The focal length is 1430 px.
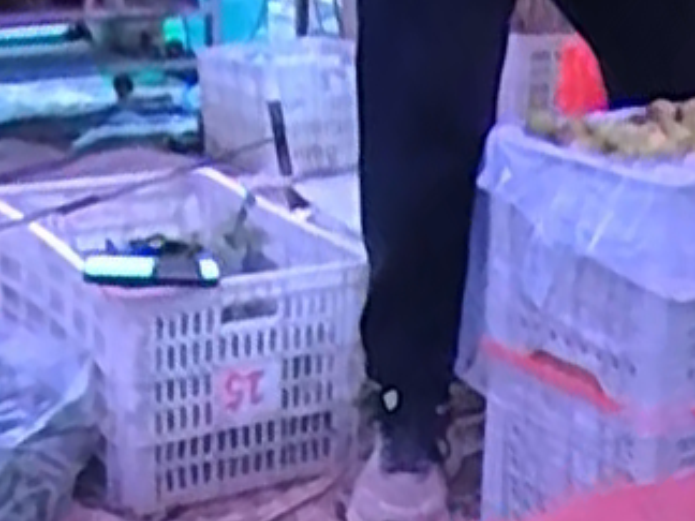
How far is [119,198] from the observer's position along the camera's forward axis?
2041 millimetres

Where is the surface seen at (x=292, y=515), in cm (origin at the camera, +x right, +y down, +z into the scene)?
(-6.4, 29.8, 166.3)

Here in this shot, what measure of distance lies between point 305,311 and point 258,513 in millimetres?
251

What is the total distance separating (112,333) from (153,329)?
0.06 metres

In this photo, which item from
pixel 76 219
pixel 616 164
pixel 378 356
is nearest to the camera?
pixel 616 164

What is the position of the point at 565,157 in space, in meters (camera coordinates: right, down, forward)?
(0.228, -0.108, 1.490)

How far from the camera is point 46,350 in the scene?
5.554 feet

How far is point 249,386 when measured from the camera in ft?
5.70

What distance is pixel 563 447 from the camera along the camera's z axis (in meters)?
1.58

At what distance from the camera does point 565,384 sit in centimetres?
155.5

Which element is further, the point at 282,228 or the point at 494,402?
the point at 282,228

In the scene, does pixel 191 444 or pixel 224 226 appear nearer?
pixel 191 444

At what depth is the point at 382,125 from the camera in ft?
5.81

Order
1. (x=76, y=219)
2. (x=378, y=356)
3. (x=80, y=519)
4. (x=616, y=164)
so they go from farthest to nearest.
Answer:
(x=76, y=219) > (x=378, y=356) > (x=80, y=519) > (x=616, y=164)

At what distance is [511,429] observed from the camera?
1.64 m

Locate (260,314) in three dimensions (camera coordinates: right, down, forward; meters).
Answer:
(-0.104, 0.065, 1.716)

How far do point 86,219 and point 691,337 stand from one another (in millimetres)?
922

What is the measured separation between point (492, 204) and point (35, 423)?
0.57m

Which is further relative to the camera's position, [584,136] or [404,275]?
[404,275]

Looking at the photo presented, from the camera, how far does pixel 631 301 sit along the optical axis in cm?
143.0

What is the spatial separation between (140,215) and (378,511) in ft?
1.96

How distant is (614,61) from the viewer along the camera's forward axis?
82.58 inches

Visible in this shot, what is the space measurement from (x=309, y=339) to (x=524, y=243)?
0.33m
